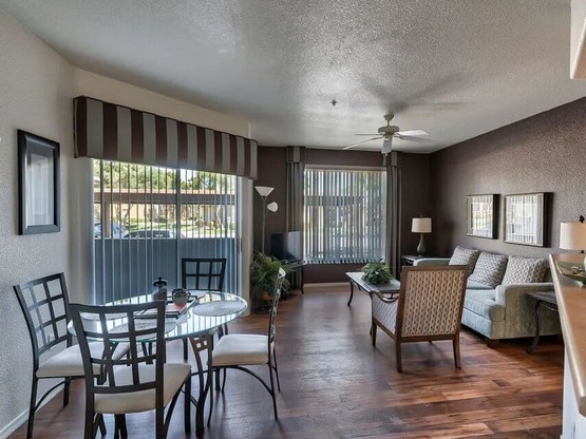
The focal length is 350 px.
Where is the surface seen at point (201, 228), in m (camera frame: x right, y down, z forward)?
(-1.10, 0.11, 4.23)

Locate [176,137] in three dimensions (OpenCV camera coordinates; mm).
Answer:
(-1225, -869, 3749)

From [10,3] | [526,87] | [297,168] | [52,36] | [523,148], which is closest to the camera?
[10,3]

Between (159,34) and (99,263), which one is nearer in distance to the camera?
(159,34)

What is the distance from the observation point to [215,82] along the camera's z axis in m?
3.33

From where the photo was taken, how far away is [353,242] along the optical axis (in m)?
6.60

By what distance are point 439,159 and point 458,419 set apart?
510 centimetres

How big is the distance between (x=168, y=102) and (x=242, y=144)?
3.42ft

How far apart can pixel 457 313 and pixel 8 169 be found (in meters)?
3.73

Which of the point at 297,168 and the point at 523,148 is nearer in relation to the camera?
the point at 523,148

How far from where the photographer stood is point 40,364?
8.80 feet

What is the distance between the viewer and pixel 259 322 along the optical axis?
452 centimetres

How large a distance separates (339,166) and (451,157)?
2.01 meters

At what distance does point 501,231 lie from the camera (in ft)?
15.7

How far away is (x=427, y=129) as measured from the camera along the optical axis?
193 inches

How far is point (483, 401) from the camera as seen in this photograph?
2.57 meters

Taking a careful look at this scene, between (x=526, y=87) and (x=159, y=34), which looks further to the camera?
(x=526, y=87)

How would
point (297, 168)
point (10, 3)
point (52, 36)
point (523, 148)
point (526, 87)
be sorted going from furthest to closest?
point (297, 168), point (523, 148), point (526, 87), point (52, 36), point (10, 3)

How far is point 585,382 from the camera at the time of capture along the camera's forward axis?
568 mm

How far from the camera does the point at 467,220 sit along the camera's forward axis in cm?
556

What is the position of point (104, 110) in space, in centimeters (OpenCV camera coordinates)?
(-167, -97, 317)

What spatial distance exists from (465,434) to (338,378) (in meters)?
1.06

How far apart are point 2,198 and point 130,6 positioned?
1.45m
